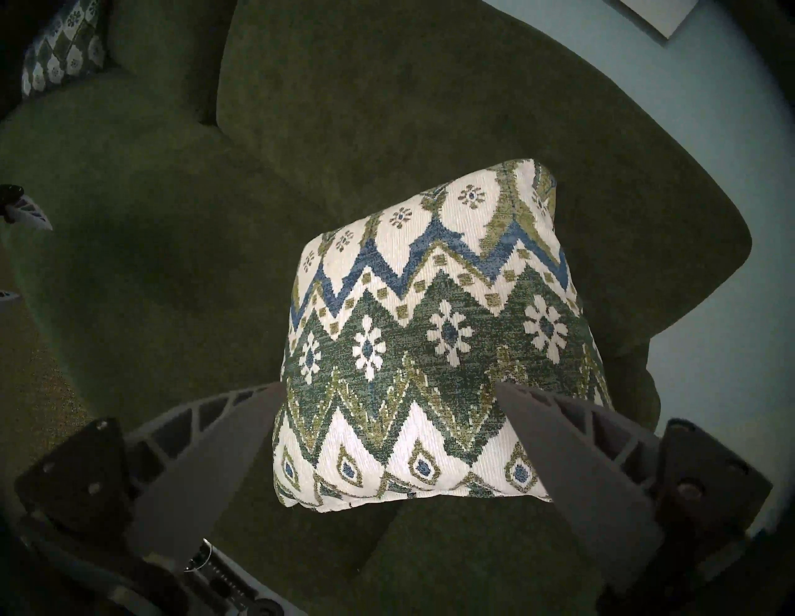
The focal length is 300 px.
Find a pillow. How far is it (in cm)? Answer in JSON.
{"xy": [442, 296], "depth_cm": 28.2}
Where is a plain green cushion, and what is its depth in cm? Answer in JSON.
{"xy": [374, 101], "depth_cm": 43.7}
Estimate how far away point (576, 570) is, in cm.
25.1
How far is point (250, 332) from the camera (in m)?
0.484
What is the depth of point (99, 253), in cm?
45.7
